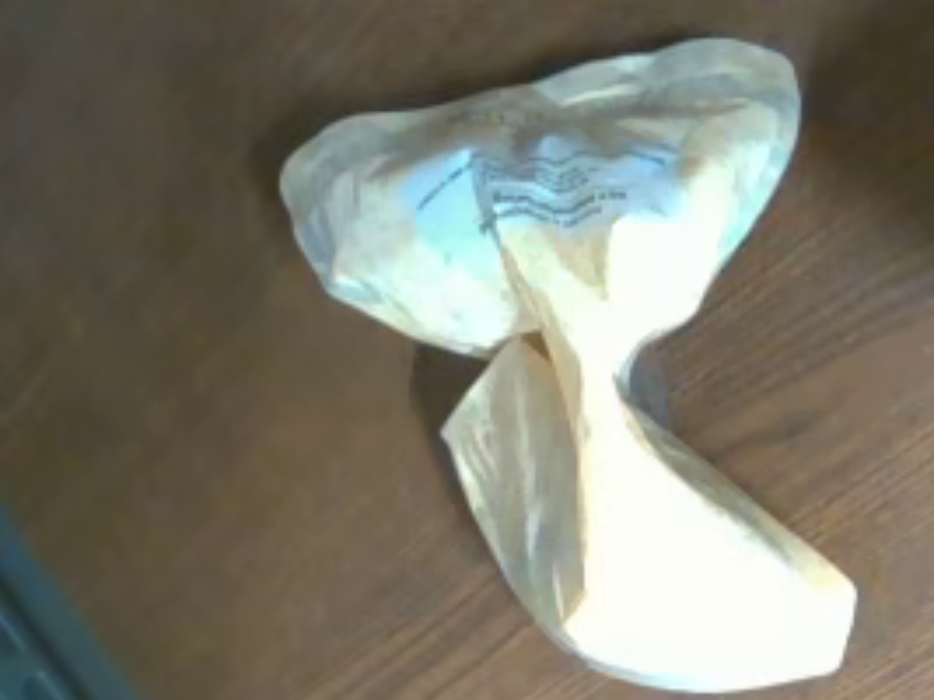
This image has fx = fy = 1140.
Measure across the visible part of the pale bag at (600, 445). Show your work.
Real span ≈ 16.7 cm
Endpoints: (528, 85), (648, 682)
Span in pixels = √((648 − 528)² + (682 − 85)²) = 609 px
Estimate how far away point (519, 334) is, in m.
0.300
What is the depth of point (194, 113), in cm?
37.3
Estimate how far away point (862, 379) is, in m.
0.323
